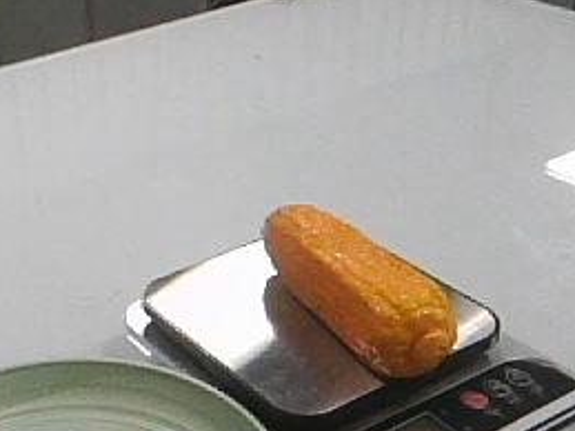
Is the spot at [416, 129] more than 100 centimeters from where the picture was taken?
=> No
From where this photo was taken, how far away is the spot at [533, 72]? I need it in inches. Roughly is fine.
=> 37 inches
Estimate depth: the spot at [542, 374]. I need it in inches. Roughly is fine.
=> 21 inches
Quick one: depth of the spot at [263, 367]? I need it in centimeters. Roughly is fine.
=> 51 centimeters
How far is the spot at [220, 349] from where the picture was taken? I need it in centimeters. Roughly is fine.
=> 52 centimeters
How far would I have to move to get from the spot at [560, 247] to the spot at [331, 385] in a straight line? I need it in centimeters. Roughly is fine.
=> 24 centimeters
